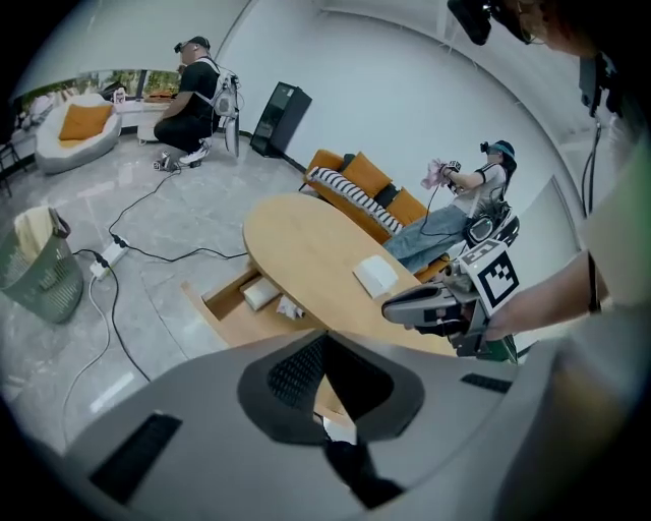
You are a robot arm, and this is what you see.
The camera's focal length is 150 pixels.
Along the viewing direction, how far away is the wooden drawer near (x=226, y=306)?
11.4 inches.
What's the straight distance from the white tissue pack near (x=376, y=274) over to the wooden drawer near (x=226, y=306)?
14.2 inches.
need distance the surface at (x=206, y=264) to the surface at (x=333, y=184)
49.2 inches.
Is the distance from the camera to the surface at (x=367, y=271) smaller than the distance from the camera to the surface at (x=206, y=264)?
Yes.
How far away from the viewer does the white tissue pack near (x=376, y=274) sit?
14.9 inches.
